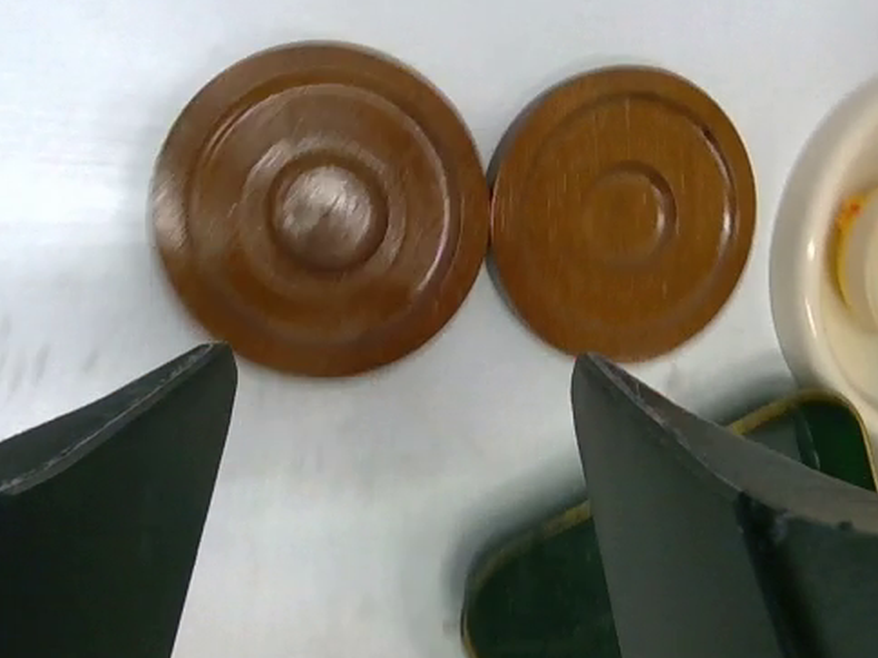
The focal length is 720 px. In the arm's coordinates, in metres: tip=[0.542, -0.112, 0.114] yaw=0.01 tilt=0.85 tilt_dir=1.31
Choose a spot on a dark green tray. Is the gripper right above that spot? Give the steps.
Dark green tray: at (539, 620)
Going straight down, the gripper lands at: (334, 314)
Gap right in the picture ≈ 0.081 m
Gap up in the picture ≈ -0.124 m
Picture right, in the arm's axes = (cos(yaw), sin(yaw)) = (cos(0.01), sin(0.01)) = (1.000, 0.010)
Picture up, in the arm's axes = (-sin(yaw), cos(yaw)) = (-0.010, 1.000)
Move = gap right × picture right + gap up × picture up = 0.081 × (1.000, 0.010) + (-0.124) × (-0.010, 1.000) = (0.082, -0.123) m
New position = tip + move = (0.542, -0.112) + (0.082, -0.123) = (0.624, -0.235) m
Length of the move = √(0.082² + (-0.123)²) = 0.148 m
Lined up (within 0.02 m)? 0.148 ≥ 0.02, so no
